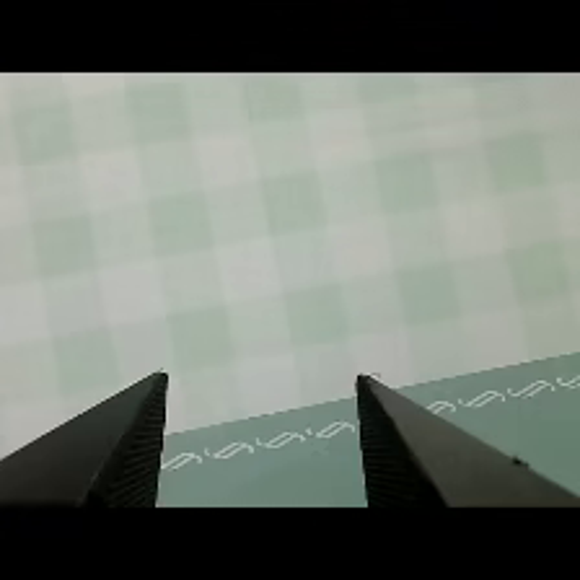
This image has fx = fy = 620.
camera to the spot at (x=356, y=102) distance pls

0.428 m

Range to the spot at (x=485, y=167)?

0.429 m

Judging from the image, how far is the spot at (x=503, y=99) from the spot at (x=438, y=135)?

0.052 m

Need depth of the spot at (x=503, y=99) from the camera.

0.431 m

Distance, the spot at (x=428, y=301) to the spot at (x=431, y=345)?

0.030 m

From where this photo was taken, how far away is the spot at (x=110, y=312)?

0.418 m

